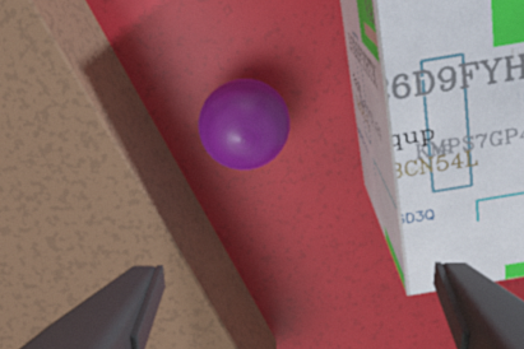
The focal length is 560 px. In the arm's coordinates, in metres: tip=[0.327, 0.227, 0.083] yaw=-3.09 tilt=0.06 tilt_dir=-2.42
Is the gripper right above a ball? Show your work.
Ball: at (244, 124)
Going straight down, the gripper lands at: (283, 112)
Offset right in the image ≈ -0.014 m
Offset up in the image ≈ 0.000 m
Image right, in the arm's axes = (cos(yaw), sin(yaw)) = (cos(-3.09), sin(-3.09)) = (-0.999, -0.052)
Image up, in the arm's axes = (-sin(yaw), cos(yaw)) = (0.052, -0.999)
Move = offset right × image right + offset up × image up = -0.014 × (-0.999, -0.052) + 0.000 × (0.052, -0.999) = (0.014, 0.001) m
New position = tip + move = (0.327, 0.227) + (0.014, 0.001) = (0.341, 0.228) m
Length of the move = √(0.014² + 0.001²) = 0.014 m
Lined up (within 0.02 m)? 0.014 < 0.02, so yes
